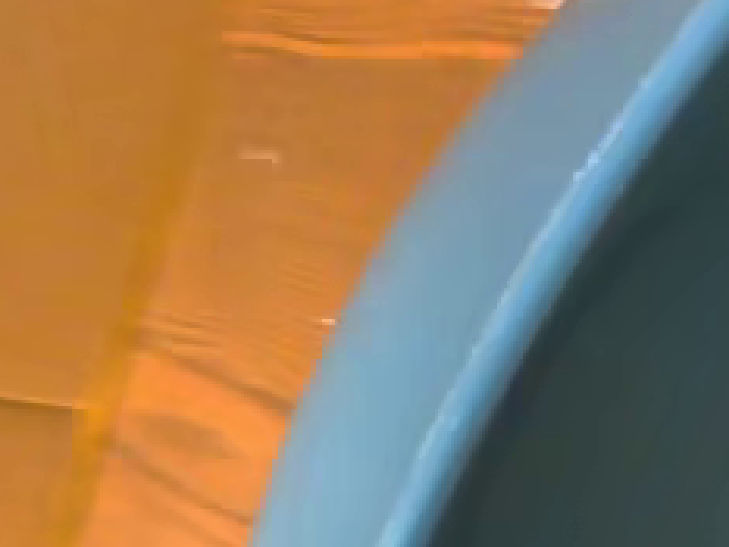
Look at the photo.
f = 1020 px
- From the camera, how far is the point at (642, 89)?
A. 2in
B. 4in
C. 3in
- C. 3in
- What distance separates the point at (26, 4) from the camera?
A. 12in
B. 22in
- B. 22in
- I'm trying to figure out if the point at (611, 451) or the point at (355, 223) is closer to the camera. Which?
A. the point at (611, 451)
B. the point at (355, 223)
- A. the point at (611, 451)
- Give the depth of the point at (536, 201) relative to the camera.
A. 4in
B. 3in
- B. 3in
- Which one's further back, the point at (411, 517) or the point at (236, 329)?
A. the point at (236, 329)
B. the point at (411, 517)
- A. the point at (236, 329)
